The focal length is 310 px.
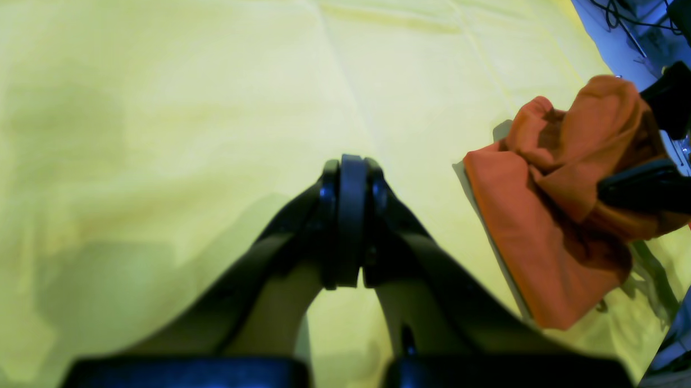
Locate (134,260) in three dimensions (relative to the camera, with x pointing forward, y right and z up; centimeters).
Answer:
(12.8, -8.9, -2.8)

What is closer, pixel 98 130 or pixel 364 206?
pixel 364 206

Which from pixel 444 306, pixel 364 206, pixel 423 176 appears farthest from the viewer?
pixel 423 176

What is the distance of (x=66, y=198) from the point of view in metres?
0.127

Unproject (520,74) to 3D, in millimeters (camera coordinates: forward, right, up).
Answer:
(354, 203, 139)

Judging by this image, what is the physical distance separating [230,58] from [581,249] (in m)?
0.296

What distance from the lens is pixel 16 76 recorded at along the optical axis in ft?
0.450

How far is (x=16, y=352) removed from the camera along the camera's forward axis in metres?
0.103

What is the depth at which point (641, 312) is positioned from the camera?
0.888 ft

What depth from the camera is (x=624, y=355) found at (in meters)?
0.234

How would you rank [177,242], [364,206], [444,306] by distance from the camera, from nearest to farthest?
[444,306], [364,206], [177,242]

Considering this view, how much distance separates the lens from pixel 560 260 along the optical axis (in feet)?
0.744

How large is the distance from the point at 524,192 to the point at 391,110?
12.0 cm

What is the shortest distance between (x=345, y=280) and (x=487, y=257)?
0.154m

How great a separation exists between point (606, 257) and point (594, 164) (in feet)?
0.269

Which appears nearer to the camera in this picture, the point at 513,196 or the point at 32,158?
the point at 32,158

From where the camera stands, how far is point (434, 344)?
0.064 m

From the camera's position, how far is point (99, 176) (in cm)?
13.5

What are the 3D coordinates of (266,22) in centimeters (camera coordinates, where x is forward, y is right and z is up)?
(21.8, -5.6, 12.2)

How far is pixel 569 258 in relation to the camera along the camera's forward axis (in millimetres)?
233

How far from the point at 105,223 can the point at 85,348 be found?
0.049 metres

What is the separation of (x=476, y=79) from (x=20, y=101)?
1.101 feet

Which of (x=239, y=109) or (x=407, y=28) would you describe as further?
(x=407, y=28)
